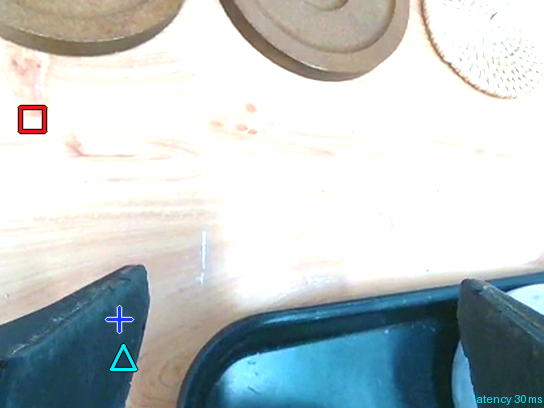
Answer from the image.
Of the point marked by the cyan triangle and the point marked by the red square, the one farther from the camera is the point marked by the red square.
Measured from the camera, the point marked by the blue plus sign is 12.9 cm away.
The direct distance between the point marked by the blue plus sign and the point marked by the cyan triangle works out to 1.1 cm.
